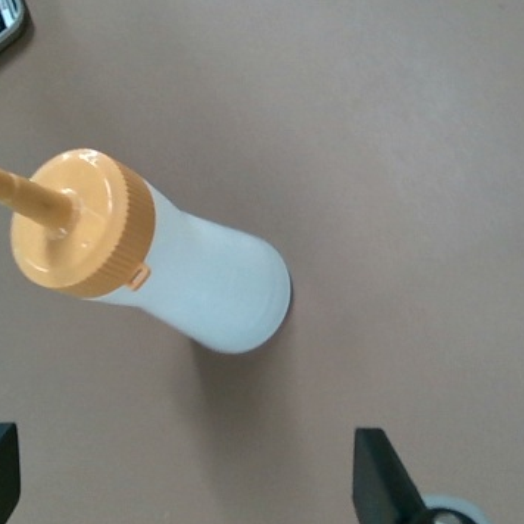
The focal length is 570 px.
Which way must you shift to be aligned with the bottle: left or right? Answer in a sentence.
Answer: For the bottle, it's left.
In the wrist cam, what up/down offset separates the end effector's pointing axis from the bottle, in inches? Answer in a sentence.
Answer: Go 2 inches up.
